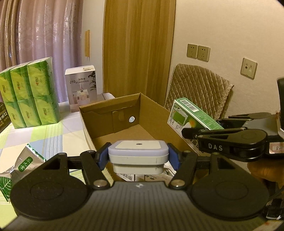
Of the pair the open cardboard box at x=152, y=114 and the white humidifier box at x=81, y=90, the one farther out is the white humidifier box.
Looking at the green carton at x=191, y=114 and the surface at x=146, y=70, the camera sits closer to the green carton at x=191, y=114.
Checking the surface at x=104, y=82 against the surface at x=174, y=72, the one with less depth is the surface at x=104, y=82.
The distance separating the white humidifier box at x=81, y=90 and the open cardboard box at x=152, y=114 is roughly 323 mm.
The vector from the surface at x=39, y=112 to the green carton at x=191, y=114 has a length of 530 mm.
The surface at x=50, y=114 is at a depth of 446 mm.
